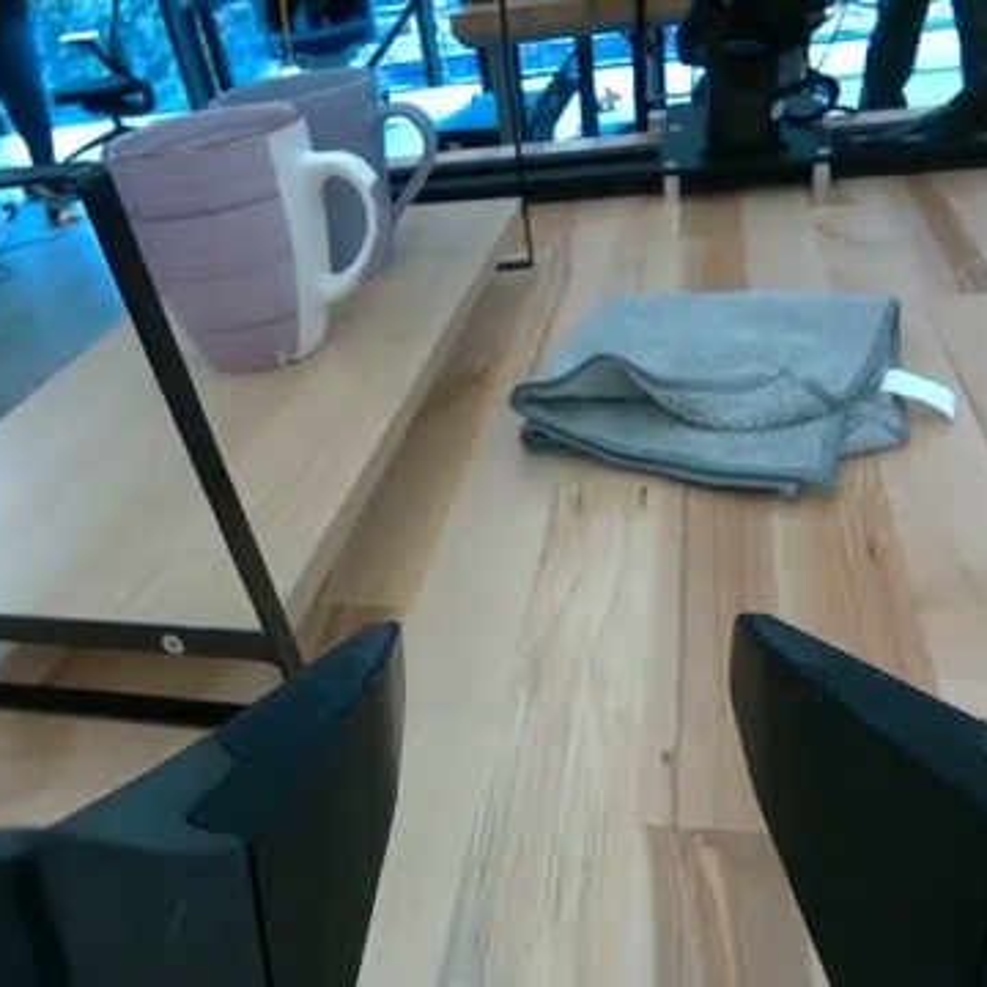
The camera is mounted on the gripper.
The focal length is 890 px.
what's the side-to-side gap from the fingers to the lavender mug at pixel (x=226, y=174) Left: 11.3cm
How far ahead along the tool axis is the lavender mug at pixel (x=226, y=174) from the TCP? 28.1cm
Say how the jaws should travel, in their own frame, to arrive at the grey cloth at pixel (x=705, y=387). Right: 8.7cm; down: 3.0cm; forward: 28.7cm
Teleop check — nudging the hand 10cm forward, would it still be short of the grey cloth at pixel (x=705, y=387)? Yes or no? Yes
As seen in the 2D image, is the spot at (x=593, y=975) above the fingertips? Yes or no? No
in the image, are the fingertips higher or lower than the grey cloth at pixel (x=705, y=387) Lower
